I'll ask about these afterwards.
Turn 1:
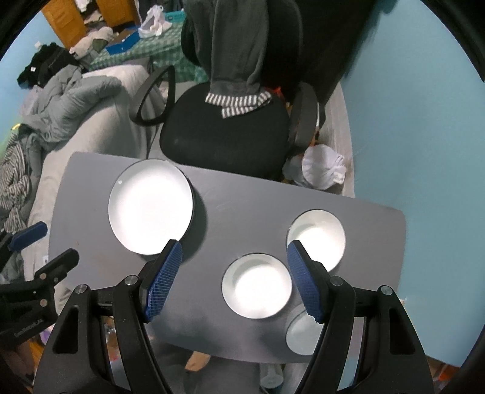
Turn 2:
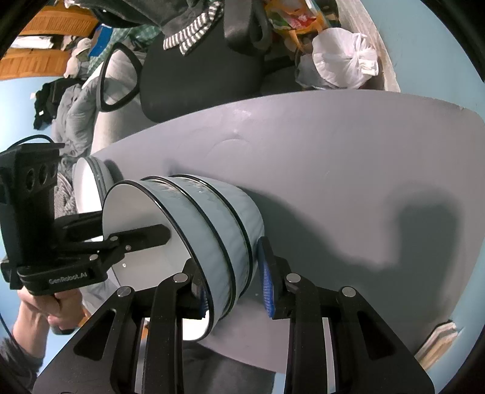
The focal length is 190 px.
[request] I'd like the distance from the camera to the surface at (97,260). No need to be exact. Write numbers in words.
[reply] four inches
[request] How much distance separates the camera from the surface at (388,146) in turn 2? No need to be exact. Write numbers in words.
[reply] four inches
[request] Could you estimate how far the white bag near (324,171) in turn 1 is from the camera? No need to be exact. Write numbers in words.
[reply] twenty-eight inches
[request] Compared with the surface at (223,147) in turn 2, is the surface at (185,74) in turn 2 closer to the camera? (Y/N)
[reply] N
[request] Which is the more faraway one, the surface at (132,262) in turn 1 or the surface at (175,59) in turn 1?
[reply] the surface at (175,59) in turn 1
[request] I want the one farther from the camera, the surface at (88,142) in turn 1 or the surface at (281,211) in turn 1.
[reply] the surface at (88,142) in turn 1
